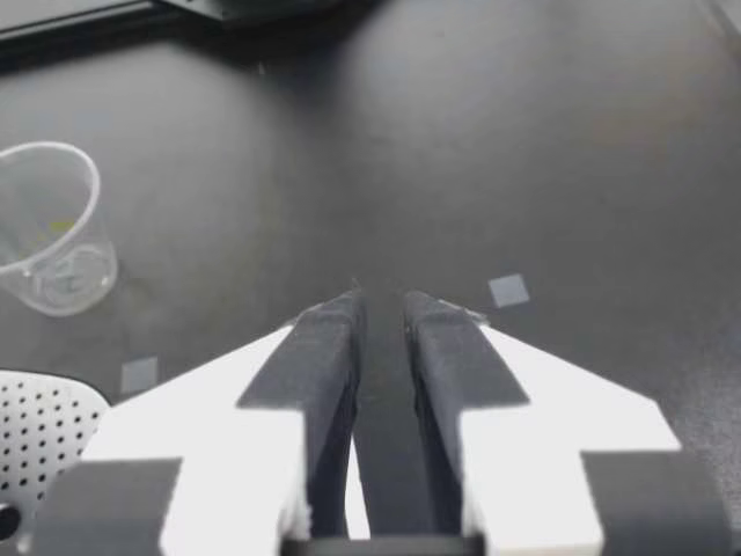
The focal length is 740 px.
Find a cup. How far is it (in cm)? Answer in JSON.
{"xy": [58, 255], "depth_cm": 38.3}
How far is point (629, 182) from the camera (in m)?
0.441
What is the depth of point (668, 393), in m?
0.365
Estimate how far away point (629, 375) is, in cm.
37.2
